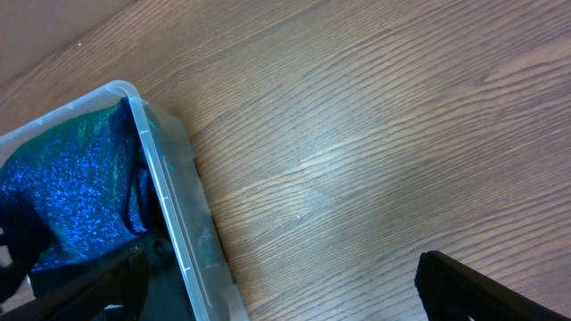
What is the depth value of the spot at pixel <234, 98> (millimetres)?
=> 453 millimetres
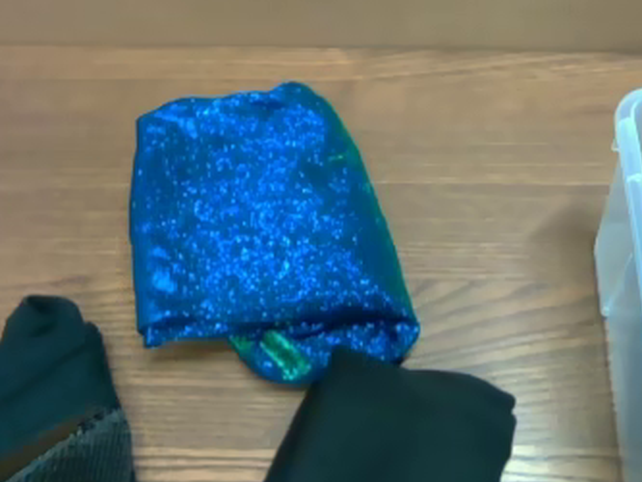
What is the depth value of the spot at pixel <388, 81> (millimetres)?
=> 572 millimetres
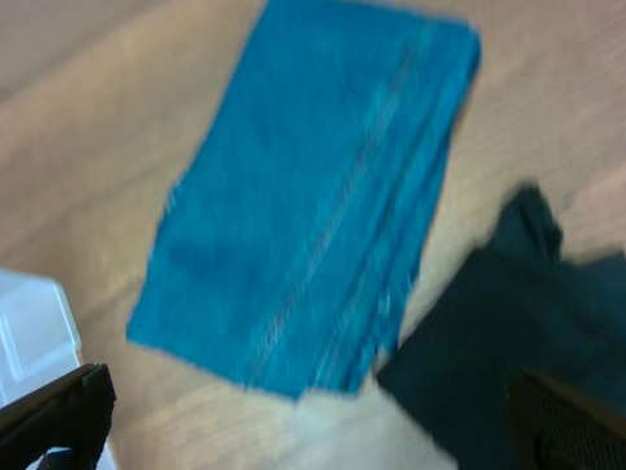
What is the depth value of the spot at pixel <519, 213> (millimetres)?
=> 330 millimetres
